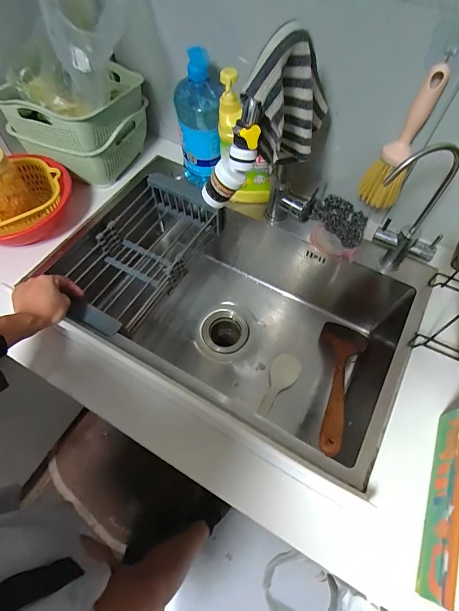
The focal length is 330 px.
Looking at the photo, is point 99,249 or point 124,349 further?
point 99,249

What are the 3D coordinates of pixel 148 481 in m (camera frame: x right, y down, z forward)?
(-0.272, 0.591, 1.115)

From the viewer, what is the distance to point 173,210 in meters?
0.801

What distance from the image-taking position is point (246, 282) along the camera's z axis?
0.853 m

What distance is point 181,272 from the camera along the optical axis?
68.7 centimetres

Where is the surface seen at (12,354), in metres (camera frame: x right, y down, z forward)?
(-0.348, 0.079, 0.533)

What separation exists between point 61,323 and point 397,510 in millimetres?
559

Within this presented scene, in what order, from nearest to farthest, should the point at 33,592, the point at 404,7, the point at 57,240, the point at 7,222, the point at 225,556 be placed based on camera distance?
the point at 33,592 → the point at 404,7 → the point at 7,222 → the point at 57,240 → the point at 225,556

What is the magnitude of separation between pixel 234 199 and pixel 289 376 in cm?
40.0

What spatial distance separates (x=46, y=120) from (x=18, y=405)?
2.618 ft

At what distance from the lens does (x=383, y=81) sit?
53.0cm

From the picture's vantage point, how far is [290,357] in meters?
0.760

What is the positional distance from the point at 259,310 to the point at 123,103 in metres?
0.525

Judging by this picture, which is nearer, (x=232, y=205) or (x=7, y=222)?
(x=7, y=222)

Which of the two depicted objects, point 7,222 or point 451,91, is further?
point 7,222

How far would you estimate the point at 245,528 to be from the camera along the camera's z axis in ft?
3.393

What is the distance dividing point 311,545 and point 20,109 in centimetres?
84.0

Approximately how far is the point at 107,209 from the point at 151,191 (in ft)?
0.433

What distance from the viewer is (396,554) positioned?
1.382 ft

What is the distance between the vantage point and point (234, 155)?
0.415 meters

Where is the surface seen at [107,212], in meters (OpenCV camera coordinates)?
(-0.257, -0.197, 0.704)

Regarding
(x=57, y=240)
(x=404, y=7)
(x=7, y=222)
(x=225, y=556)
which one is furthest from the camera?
(x=225, y=556)

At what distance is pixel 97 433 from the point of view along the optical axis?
3.864 ft
